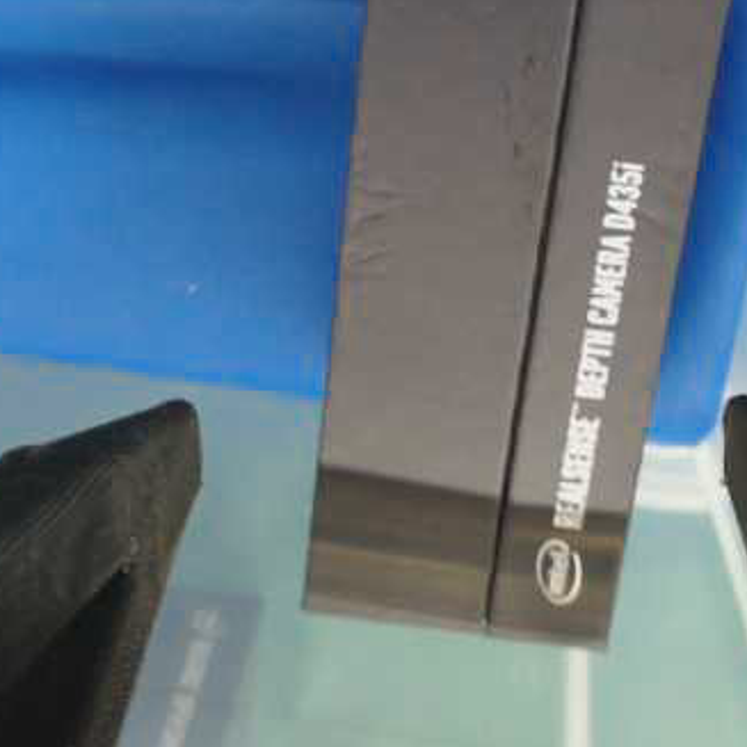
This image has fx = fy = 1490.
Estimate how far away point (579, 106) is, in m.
0.217
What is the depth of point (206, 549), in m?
0.297
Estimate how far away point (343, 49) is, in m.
0.306
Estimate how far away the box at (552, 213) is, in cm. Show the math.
True size ≈ 5.1 cm
Edge pixels: (348, 191), (686, 228)
Size in pixels = √((686 - 348)² + (228 - 191)²) = 340 px
Depth = focal length × true size / size in pixels = 1490 × 5.1 / 340 = 22.3 cm
